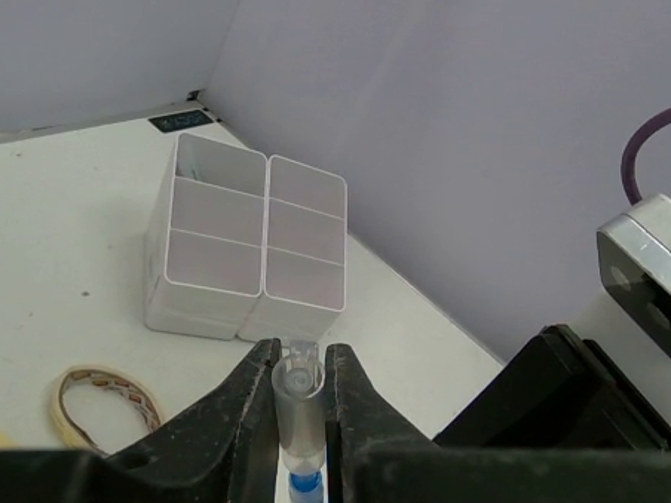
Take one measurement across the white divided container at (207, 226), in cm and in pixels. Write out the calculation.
Physical span ≈ 19.5 cm
Opposite edges: (197, 334), (214, 141)
Span in the image = √((214 − 197)² + (334 − 141)²) = 194 px
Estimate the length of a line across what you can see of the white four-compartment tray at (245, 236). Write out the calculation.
Physical span ≈ 19.1 cm
Opposite edges: (238, 335), (259, 152)
Span in the image = √((259 − 238)² + (335 − 152)²) = 184 px
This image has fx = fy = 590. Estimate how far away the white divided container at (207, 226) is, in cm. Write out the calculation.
Depth = focal length × physical span ÷ span in the image = 590 × 19.5 ÷ 194 = 59.3 cm
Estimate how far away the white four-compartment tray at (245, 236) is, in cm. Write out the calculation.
Depth = focal length × physical span ÷ span in the image = 590 × 19.1 ÷ 184 = 61.2 cm
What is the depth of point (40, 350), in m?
0.493
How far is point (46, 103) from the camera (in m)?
0.706
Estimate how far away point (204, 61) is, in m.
0.894
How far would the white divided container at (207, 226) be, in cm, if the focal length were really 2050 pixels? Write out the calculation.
Depth = focal length × physical span ÷ span in the image = 2050 × 19.5 ÷ 194 = 206.1 cm
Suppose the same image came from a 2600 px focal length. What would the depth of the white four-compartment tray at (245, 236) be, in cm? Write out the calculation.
Depth = focal length × physical span ÷ span in the image = 2600 × 19.1 ÷ 184 = 269.9 cm
